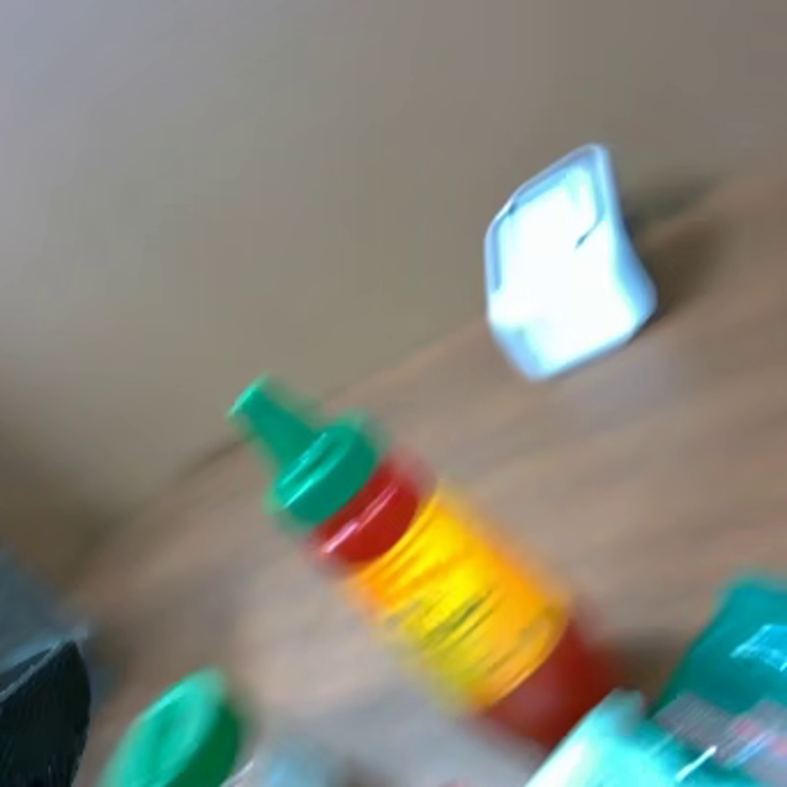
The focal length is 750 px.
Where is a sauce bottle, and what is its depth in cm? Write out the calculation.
Pixel: (463, 606)
Endpoints: (234, 403), (582, 715)
Size in the image = sqrt((582 - 234)^2 + (715 - 403)^2) = 467 px
Real size ≈ 16.7 cm
Depth = focal length * real size / size in the image = 750 * 16.7 / 467 = 26.8 cm
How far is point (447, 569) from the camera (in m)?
0.248
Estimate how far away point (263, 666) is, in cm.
48.3
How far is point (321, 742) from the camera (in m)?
0.387
